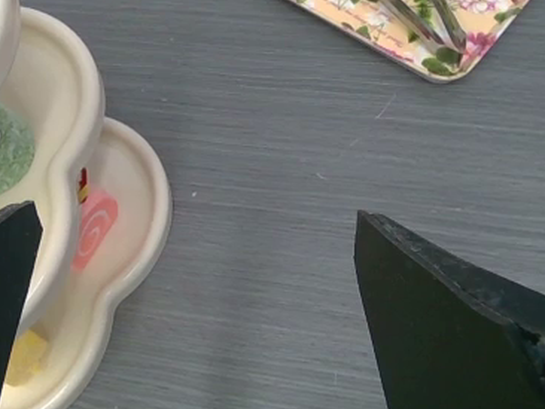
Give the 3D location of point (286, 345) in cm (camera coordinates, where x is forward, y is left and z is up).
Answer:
(39.2, -0.8, -9.1)

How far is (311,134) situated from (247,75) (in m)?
0.076

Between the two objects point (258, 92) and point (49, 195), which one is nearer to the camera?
point (49, 195)

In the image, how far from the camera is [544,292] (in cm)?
40.7

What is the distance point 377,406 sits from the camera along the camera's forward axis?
37.8cm

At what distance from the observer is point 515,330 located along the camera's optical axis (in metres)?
0.080

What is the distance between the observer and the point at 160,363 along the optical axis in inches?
15.23

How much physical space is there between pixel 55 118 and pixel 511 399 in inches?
11.26

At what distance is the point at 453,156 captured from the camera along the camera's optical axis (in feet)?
1.466

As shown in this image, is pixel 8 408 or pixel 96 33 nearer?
pixel 8 408

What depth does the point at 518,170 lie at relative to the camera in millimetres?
442

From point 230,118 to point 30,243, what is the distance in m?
0.329

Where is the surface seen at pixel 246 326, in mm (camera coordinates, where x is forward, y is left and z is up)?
(396, 18, -80)

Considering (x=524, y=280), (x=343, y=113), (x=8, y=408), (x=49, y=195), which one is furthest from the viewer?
(x=343, y=113)

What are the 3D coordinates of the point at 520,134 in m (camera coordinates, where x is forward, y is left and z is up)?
(0.454, -0.183, 0.053)

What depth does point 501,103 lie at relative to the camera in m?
0.465

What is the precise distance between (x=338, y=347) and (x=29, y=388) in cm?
20.2

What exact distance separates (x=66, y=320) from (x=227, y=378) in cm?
11.4

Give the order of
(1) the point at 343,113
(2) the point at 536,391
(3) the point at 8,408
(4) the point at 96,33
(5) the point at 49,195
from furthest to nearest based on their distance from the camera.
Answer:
(4) the point at 96,33 → (1) the point at 343,113 → (3) the point at 8,408 → (5) the point at 49,195 → (2) the point at 536,391

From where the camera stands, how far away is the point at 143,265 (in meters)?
0.401

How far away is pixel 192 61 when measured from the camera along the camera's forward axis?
484 millimetres

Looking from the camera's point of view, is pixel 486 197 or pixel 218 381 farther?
pixel 486 197

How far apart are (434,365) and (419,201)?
0.337 metres
